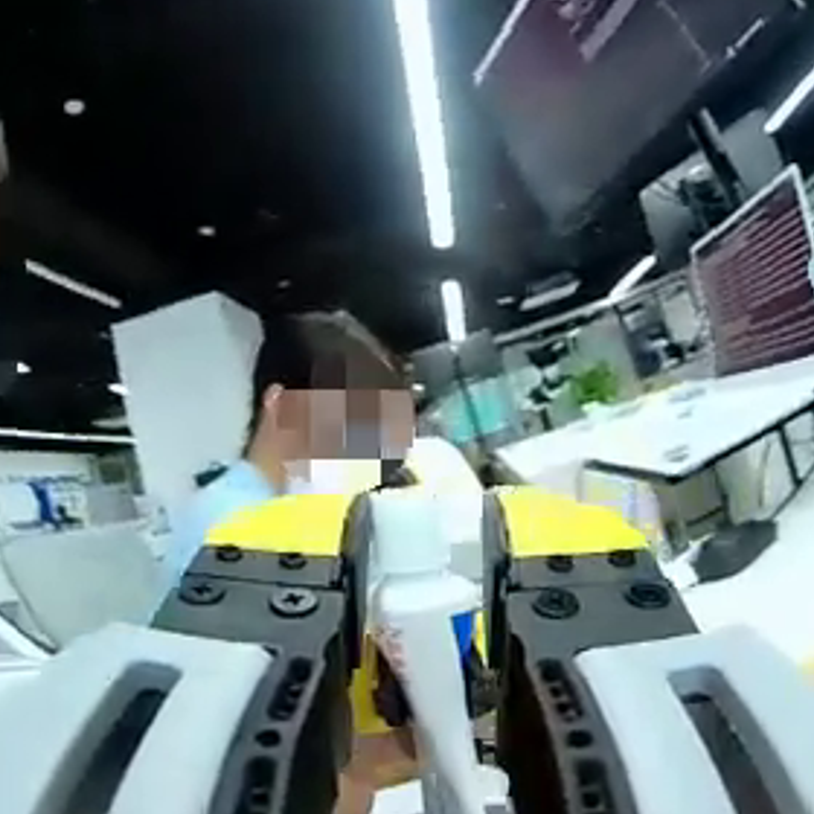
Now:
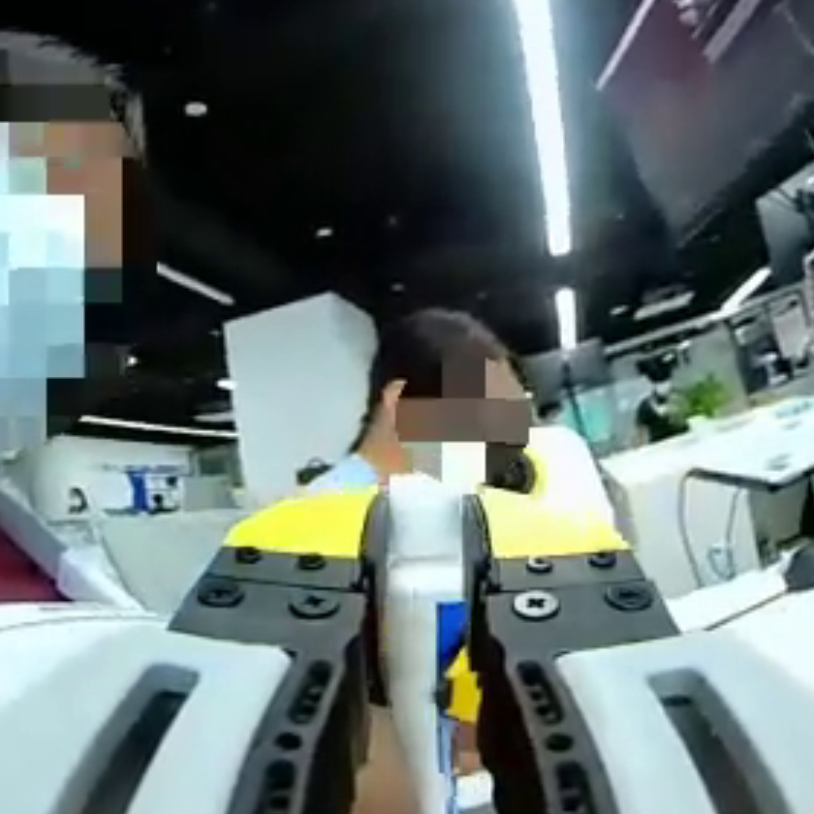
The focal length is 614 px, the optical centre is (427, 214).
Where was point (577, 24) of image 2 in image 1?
[455, 17]
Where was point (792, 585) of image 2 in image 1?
[703, 576]
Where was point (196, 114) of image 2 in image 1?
[74, 112]
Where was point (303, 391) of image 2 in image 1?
[196, 392]
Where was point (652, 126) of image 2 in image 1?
[533, 118]
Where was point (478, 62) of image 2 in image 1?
[357, 56]
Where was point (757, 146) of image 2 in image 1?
[639, 138]
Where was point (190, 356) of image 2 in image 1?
[80, 360]
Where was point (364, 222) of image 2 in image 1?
[247, 218]
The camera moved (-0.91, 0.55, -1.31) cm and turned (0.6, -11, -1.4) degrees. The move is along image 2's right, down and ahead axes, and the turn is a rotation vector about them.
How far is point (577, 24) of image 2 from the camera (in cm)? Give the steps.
Same point in image 1: (455, 17)
Lens distortion: too large to triangulate
Depth by eye ~ 291.9 cm
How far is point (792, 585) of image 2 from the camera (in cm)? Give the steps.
Same point in image 1: (703, 576)
Lens distortion: too large to triangulate
Depth by eye ~ 40.1 cm
